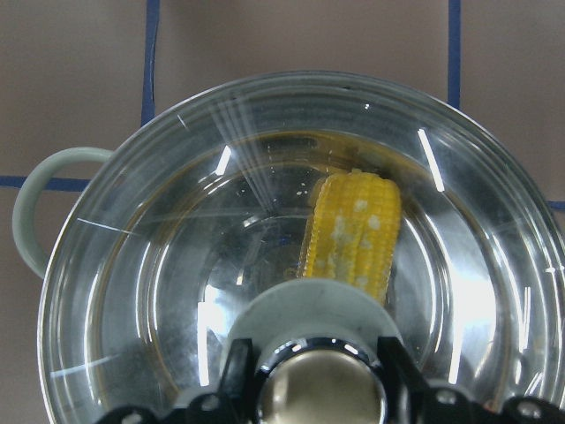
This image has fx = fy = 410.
What's the hand-relative offset to the corn near <354, 229> (millimeters)? Digits only. Use signs: + is left and up and forward. -> [-26, 43, 68]
Give the distance from the end effector fingertips to the knob near <322, 397>. I need it in millimeters. Digits only. -> 36
